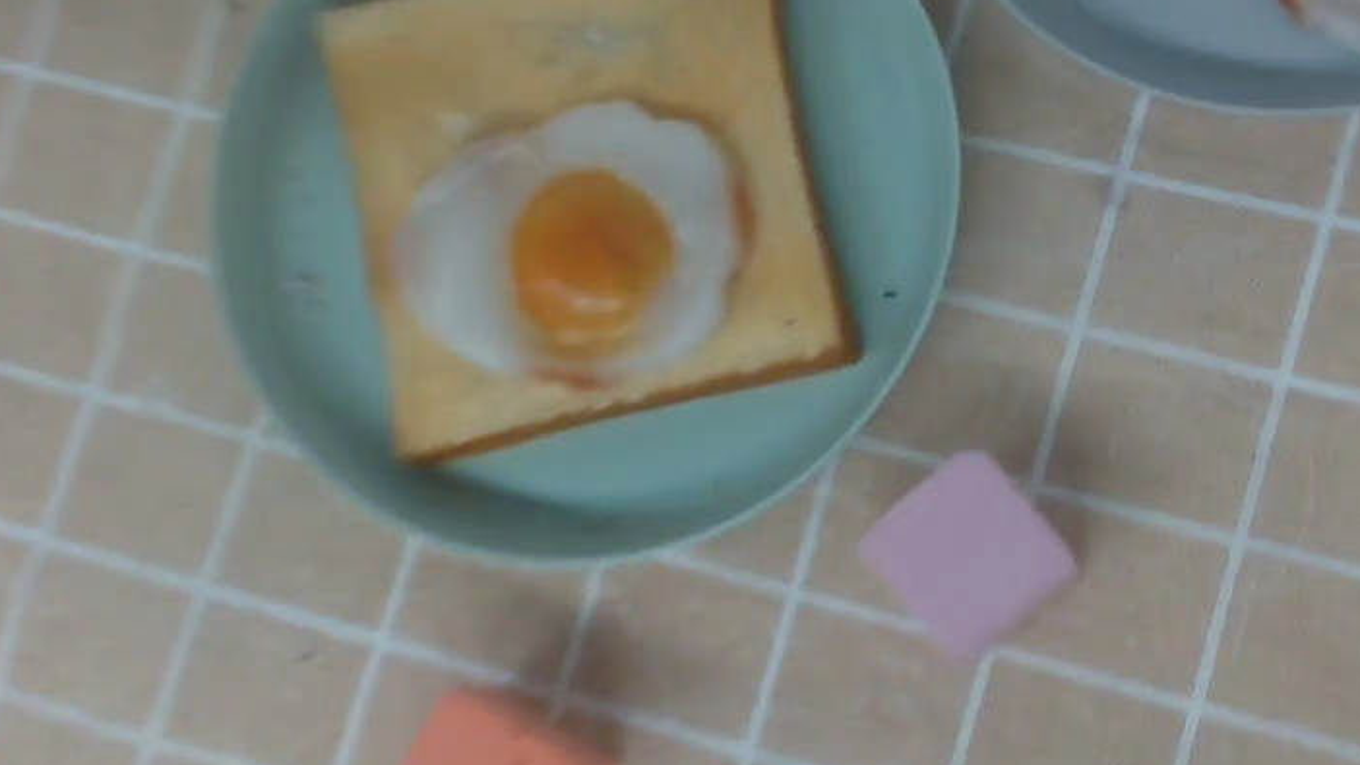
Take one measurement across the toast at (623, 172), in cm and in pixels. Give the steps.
Actual size ~ 11.1 cm
Opposite edges: (362, 227), (798, 136)
Size in pixels = sqrt((798 - 362)**2 + (227 - 136)**2) = 445 px
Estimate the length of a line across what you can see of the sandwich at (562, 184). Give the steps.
Actual size ~ 11.1 cm
Opposite edges: (362, 226), (800, 136)
Size in pixels = sqrt((800 - 362)**2 + (226 - 136)**2) = 447 px
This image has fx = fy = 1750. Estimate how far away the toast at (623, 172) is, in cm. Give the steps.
Depth = focal length * actual size / size in pixels = 1750 * 11.1 / 445 = 43.7 cm
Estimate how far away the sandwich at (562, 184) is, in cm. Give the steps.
Depth = focal length * actual size / size in pixels = 1750 * 11.1 / 447 = 43.5 cm
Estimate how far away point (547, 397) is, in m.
0.419
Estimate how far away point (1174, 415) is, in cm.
40.9
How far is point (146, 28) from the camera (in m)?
0.475
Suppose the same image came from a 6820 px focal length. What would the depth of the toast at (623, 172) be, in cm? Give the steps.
Depth = focal length * actual size / size in pixels = 6820 * 11.1 / 445 = 170.1 cm
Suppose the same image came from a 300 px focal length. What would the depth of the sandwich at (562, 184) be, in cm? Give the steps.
Depth = focal length * actual size / size in pixels = 300 * 11.1 / 447 = 7.4 cm
